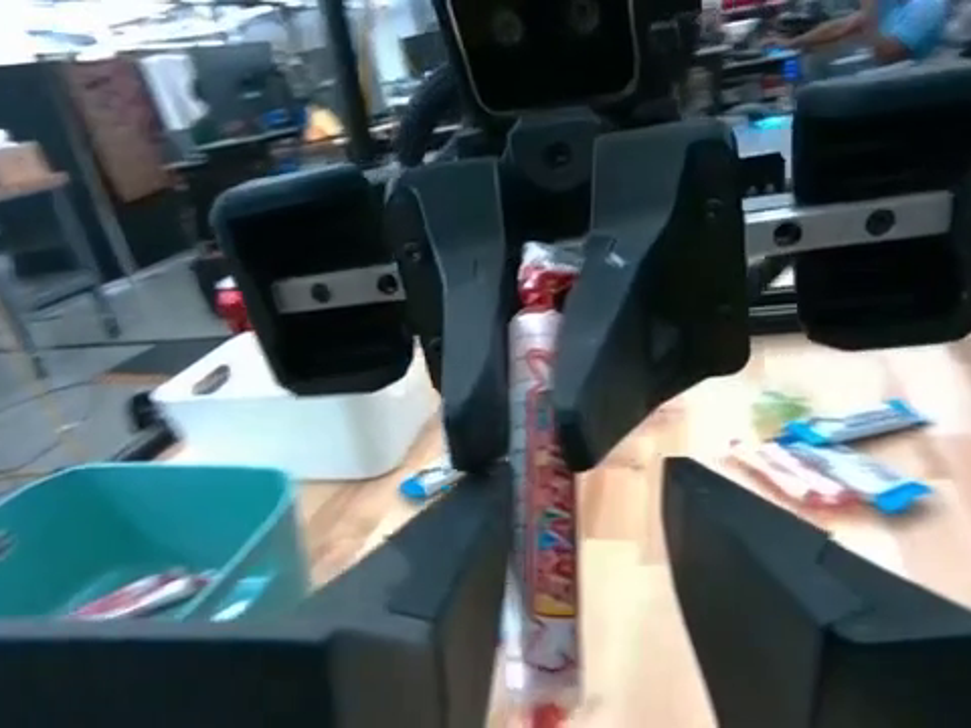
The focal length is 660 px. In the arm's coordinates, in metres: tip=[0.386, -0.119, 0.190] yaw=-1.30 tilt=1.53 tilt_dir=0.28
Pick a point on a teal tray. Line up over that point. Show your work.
Teal tray: pixel (106, 524)
Going straight down, the gripper lands at: (588, 484)
Gap right in the picture ≈ -0.306 m
Gap up in the picture ≈ 0.254 m (measured in the arm's xy plane; from this camera angle, the point appears below the landing spot)
Picture right, in the arm's axes = (cos(yaw), sin(yaw)) = (cos(-1.30), sin(-1.30)) = (0.267, -0.964)
Picture up, in the arm's axes = (-sin(yaw), cos(yaw)) = (0.964, 0.267)
Move = gap right × picture right + gap up × picture up = -0.306 × (0.267, -0.964) + 0.254 × (0.964, 0.267) = (0.163, 0.363) m
New position = tip + move = (0.386, -0.119) + (0.163, 0.363) = (0.549, 0.244) m
Length of the move = √(0.163² + 0.363²) = 0.398 m
Lined up to begin with (within 0.02 m)? 0.398 ≥ 0.02, so no
